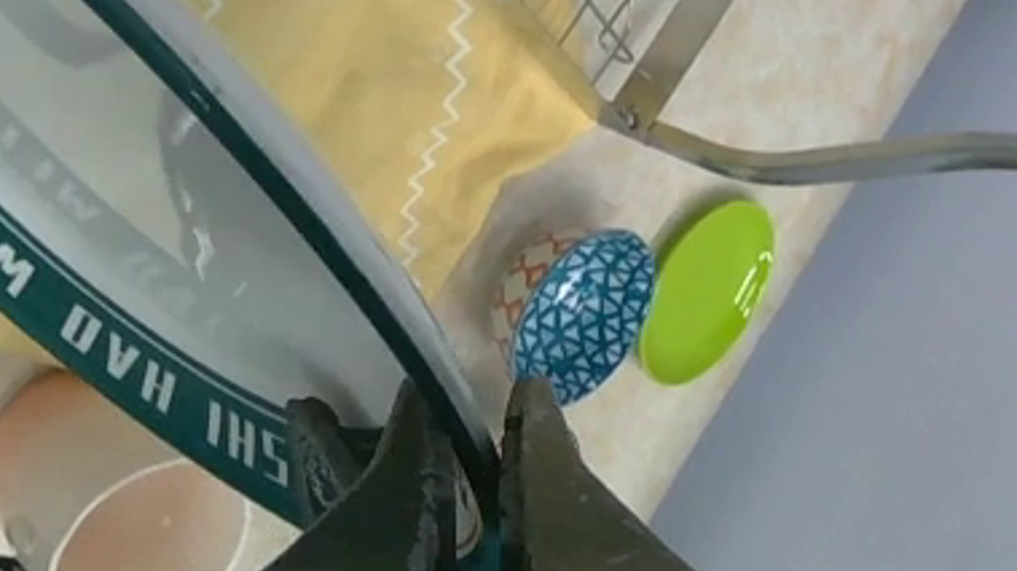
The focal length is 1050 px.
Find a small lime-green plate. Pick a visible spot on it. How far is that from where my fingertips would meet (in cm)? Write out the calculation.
Where the fingertips would meet: at (487, 391), depth ~ 14.9 cm
Small lime-green plate: at (715, 269), depth ~ 78.5 cm
Forward = object depth - fingertip depth = 78.5 - 14.9 = 63.6 cm
Right of the fingertips ~ 17.4 cm
Down from the fingertips ~ -0.9 cm
Total distance = sqrt(forward**2 + right**2 + down**2) = sqrt(63.6**2 + 17.4**2 + (-0.9)**2) = 65.9 cm
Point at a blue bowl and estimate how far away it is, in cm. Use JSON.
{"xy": [583, 320], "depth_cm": 63.6}
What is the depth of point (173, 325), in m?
0.22
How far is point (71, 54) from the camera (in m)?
0.18
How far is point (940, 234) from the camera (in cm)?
90.2
